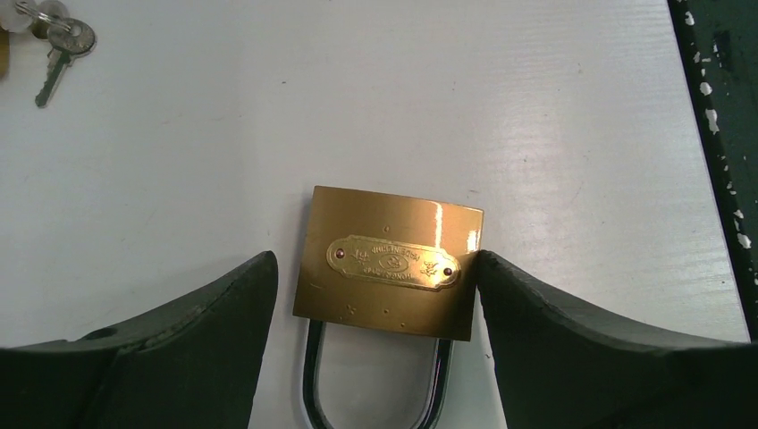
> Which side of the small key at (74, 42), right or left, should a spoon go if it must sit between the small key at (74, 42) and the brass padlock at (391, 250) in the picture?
right
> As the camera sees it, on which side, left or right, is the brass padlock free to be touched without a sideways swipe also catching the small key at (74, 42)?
right
